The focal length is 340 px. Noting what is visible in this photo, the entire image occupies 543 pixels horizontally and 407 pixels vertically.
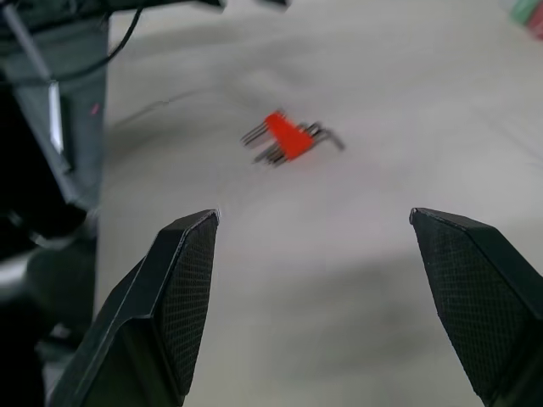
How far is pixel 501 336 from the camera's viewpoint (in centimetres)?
6.3

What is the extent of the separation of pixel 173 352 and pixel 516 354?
63mm

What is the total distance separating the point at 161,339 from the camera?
60 millimetres

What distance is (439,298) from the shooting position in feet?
0.278

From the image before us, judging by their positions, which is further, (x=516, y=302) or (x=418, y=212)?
(x=418, y=212)

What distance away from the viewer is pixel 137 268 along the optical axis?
68mm

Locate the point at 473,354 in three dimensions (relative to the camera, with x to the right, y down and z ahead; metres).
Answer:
(0.044, 0.032, 0.071)

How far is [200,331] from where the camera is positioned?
0.262ft

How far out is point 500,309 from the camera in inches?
2.49

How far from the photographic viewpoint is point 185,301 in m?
0.070

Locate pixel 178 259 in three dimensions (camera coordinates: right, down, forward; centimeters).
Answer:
(-1.8, 1.1, 6.8)

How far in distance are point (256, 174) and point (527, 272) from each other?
0.824 feet

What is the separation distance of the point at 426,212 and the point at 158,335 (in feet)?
0.251

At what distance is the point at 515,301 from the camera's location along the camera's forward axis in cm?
5.9

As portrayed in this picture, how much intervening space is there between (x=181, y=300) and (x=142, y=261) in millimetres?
11

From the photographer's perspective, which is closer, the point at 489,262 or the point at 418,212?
the point at 489,262

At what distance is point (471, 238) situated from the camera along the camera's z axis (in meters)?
0.073

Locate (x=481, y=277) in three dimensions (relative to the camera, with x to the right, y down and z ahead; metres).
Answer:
(0.044, 0.015, 0.069)

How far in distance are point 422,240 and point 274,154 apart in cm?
23.4
